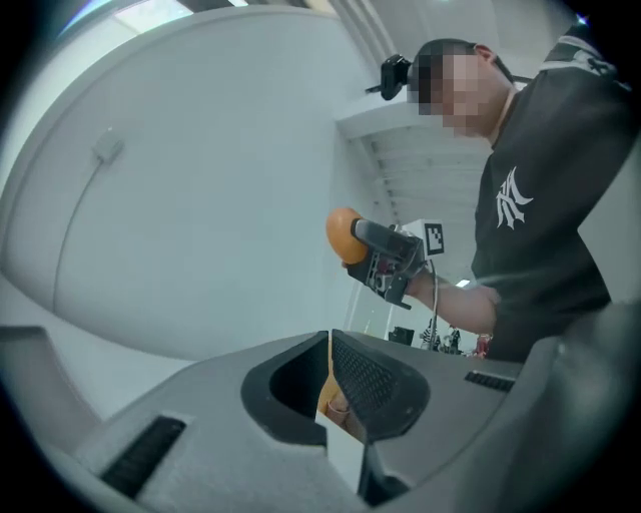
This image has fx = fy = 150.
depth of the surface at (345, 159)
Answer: About 1168 mm.
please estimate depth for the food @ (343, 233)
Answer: Somewhere near 229 mm.
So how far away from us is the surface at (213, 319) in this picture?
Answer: About 542 mm.
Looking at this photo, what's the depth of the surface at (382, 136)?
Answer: About 1179 mm.
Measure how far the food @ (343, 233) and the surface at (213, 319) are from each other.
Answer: My estimate is 666 mm.
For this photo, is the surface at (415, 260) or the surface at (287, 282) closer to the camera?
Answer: The surface at (415, 260) is nearer the lens.
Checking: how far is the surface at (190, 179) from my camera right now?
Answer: 417 mm, roughly.
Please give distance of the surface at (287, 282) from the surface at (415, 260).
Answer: Roughly 770 mm.
